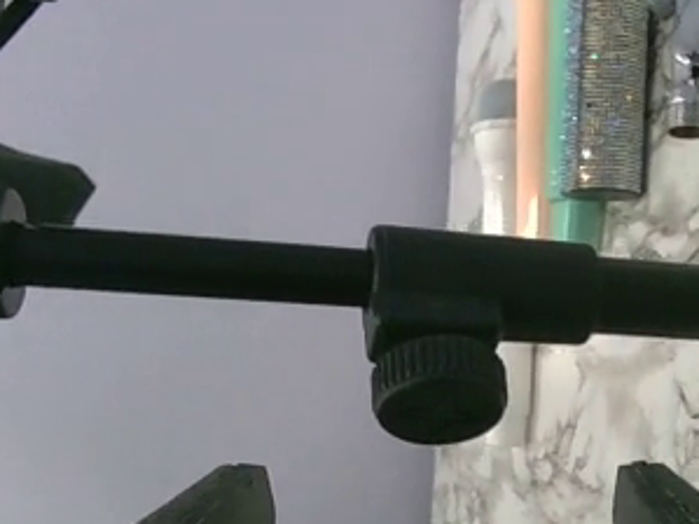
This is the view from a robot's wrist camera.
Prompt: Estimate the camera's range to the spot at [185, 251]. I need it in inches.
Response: It's about 6.1 in away.

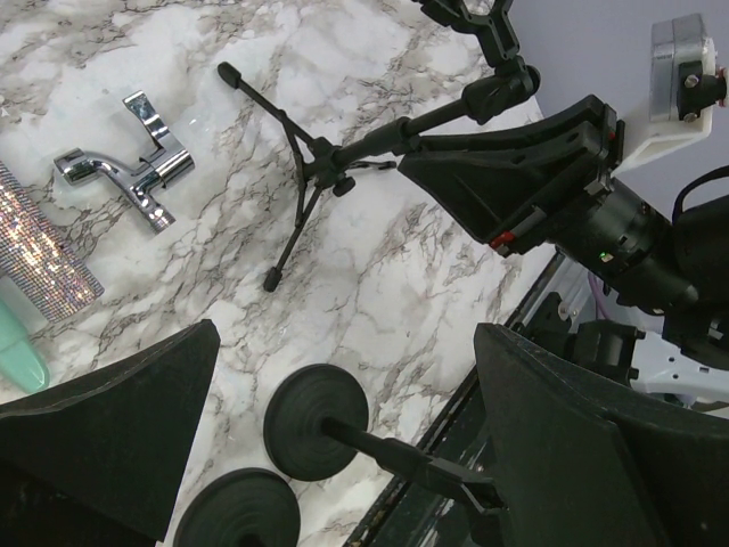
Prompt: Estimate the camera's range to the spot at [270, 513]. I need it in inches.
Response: It's about 15.2 in away.

